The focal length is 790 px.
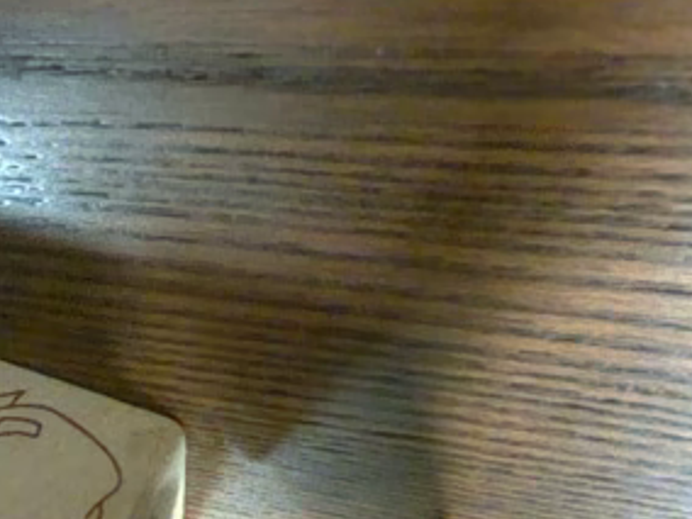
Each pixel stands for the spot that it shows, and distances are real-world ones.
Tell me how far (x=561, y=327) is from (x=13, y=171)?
5.6 centimetres

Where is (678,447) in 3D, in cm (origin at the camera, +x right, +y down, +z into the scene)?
(3.1, 1.8, 7.6)

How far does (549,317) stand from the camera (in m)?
0.072

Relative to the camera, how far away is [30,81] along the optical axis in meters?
0.073

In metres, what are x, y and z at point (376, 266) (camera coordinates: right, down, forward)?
(0.003, 0.001, 0.074)

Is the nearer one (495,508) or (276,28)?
(276,28)

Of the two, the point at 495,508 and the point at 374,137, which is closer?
the point at 374,137

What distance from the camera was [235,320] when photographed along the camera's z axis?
0.083 meters

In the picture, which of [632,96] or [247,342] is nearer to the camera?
[632,96]

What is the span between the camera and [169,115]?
0.232 ft

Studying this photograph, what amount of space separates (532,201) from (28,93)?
0.155 ft

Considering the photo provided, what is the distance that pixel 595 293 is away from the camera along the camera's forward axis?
0.228 ft

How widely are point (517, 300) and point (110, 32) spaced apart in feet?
0.140

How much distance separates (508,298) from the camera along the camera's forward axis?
0.072 m

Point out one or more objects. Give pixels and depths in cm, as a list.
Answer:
- red-faced block (10, 490): 8.4 cm

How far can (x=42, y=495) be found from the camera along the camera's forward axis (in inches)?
3.31

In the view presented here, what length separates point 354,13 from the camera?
0.061 metres
